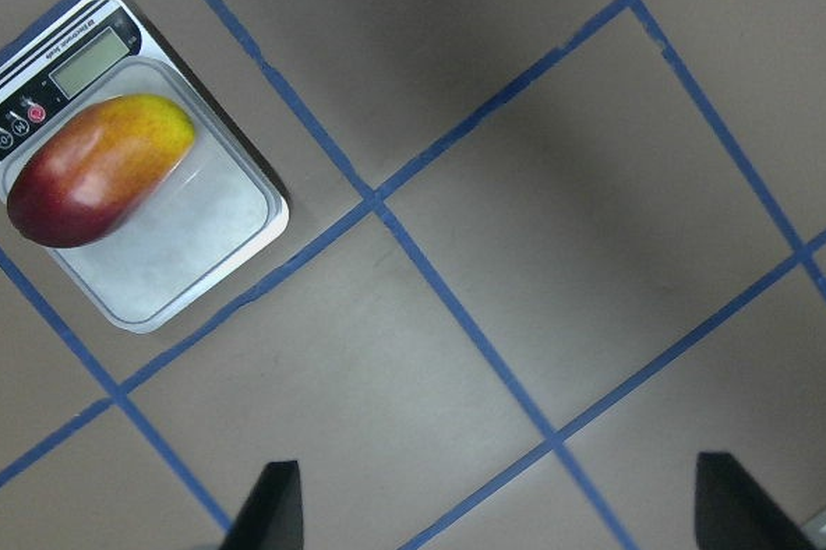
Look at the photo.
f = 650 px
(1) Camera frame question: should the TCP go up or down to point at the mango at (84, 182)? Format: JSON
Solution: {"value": "up"}
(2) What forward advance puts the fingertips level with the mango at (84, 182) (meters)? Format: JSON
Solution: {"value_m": 0.230}
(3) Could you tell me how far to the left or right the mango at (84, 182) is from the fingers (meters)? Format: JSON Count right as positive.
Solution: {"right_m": -0.227}
